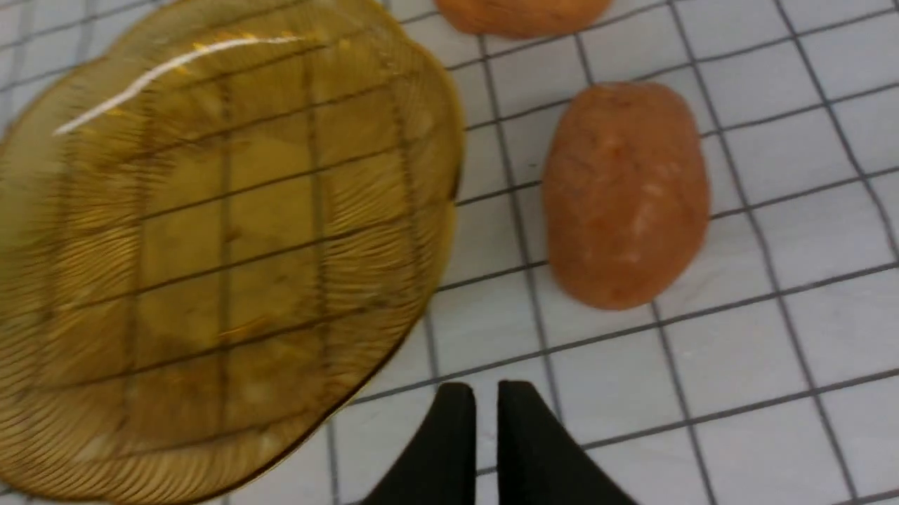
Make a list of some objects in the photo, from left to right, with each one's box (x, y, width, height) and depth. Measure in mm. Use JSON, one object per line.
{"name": "amber glass plate", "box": [0, 0, 464, 504], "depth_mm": 323}
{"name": "orange potato", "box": [542, 83, 168, 226], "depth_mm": 229}

